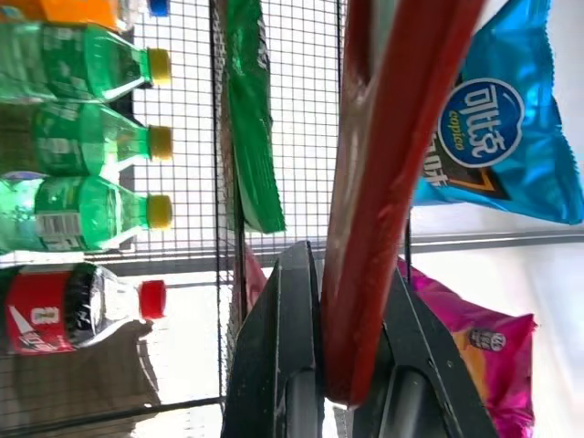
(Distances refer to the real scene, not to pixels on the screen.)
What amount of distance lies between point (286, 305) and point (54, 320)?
9.07 inches

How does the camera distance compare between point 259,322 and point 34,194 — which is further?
point 34,194

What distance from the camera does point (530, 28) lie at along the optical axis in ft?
0.580

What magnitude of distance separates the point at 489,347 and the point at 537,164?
0.124 meters

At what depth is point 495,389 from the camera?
23.8 cm

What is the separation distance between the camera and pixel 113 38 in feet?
0.949

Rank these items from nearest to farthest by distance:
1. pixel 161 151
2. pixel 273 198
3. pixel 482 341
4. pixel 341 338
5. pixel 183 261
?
pixel 341 338
pixel 273 198
pixel 482 341
pixel 161 151
pixel 183 261

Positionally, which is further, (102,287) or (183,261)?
(183,261)

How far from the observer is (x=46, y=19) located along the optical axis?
0.905 feet

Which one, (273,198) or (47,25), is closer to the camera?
(273,198)

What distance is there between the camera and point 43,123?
272 millimetres

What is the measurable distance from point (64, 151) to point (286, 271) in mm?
270

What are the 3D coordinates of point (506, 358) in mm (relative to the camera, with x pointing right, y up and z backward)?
(142, -91, -228)

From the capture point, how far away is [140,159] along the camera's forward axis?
12.61 inches

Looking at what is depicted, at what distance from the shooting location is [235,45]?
174 mm

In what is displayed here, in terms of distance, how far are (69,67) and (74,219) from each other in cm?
12.0

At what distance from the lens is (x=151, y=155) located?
318 millimetres

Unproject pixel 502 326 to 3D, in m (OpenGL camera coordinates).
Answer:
(0.138, -0.070, -0.227)

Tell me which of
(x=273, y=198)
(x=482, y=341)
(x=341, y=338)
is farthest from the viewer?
(x=482, y=341)

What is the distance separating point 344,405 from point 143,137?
299 mm

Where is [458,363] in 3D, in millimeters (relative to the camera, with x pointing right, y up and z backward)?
(30, -26, -62)

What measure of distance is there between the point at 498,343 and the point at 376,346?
0.214 metres

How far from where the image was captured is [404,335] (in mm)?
66
